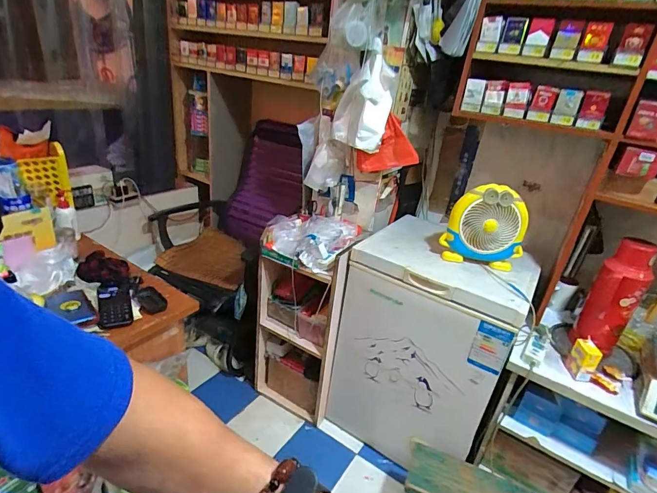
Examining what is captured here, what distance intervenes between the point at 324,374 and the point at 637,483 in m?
1.011

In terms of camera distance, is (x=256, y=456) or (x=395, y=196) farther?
(x=395, y=196)

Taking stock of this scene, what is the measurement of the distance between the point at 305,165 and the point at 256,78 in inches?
19.62

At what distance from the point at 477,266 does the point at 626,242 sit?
0.423m

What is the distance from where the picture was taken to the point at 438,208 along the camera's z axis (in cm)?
165.1

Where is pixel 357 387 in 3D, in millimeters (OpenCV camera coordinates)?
(111, 531, 1428)

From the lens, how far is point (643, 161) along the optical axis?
3.269 ft

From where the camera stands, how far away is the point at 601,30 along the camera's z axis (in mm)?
999

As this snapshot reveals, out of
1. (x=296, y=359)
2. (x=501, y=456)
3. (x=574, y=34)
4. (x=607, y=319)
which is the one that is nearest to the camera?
(x=574, y=34)

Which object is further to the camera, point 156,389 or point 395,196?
point 395,196

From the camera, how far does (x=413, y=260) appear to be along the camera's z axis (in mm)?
1225

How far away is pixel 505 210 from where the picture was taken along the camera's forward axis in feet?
3.838

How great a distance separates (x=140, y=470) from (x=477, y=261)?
3.818ft

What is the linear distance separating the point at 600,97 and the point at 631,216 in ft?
1.569

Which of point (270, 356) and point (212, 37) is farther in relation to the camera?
point (212, 37)

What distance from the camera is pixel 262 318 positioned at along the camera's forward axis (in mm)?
1591

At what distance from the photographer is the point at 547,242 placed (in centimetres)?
141.0

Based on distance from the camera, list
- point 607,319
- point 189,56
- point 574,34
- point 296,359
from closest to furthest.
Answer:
point 574,34
point 607,319
point 296,359
point 189,56

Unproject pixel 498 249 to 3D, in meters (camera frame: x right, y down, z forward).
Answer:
(0.550, 0.009, 1.225)

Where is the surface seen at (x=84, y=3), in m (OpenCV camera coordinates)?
(-1.272, -1.269, 1.993)

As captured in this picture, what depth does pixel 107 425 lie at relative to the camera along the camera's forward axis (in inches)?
11.35

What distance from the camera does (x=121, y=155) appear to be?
1.988m

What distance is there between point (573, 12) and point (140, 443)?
4.412ft
